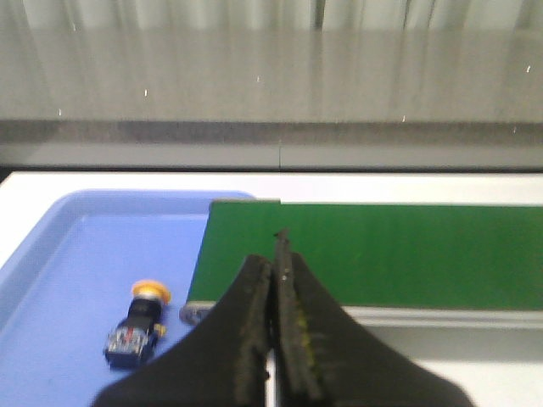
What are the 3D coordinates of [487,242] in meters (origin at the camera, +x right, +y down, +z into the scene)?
(0.207, 0.055, 0.403)

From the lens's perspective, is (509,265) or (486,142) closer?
(509,265)

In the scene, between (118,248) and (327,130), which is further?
(327,130)

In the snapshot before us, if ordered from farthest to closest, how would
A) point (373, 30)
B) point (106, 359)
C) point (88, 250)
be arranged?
1. point (373, 30)
2. point (88, 250)
3. point (106, 359)

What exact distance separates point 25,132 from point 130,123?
0.16m

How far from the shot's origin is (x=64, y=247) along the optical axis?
500 millimetres

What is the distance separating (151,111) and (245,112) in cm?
14.0

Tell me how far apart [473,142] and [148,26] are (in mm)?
795

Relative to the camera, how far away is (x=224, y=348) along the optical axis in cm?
7.1

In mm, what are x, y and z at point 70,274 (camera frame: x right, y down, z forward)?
(-223, 99, 463)

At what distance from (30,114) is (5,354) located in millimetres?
364

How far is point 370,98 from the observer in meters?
0.66

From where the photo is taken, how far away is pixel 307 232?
1.384 feet

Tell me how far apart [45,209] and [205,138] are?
0.774ft

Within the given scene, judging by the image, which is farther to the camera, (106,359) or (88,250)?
(88,250)

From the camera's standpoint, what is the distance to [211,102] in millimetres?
651

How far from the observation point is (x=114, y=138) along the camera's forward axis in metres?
0.62

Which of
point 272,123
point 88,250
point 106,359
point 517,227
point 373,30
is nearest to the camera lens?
point 106,359

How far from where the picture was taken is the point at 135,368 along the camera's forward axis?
1.181 ft

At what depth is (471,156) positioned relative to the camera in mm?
615

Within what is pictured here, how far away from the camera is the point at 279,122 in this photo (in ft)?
1.94

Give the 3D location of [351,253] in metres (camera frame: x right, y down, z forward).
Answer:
(0.075, 0.065, 0.395)
